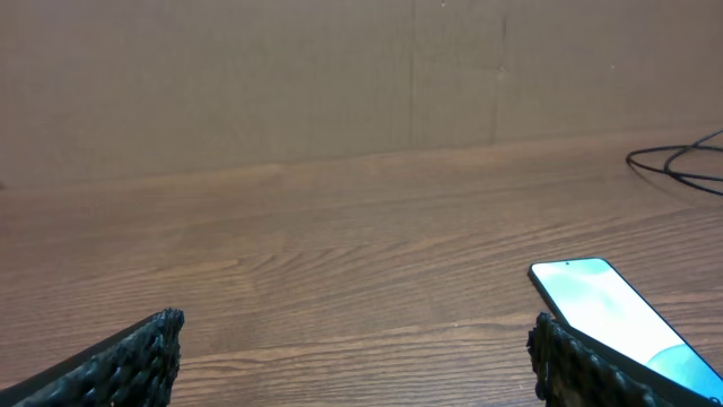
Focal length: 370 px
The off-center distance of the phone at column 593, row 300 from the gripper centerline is 20 centimeters right.
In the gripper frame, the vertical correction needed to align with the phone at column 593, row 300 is 14 centimeters down.
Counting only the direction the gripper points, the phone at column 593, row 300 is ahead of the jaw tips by 17 centimeters.
